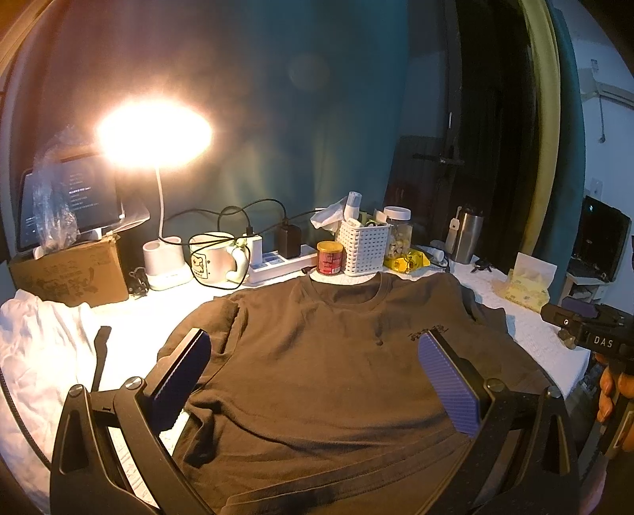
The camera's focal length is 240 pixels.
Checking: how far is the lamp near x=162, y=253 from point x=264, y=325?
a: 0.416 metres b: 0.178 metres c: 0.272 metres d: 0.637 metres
c
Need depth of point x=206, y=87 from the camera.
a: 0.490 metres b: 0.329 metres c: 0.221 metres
b
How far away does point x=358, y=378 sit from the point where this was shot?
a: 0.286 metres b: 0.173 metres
a
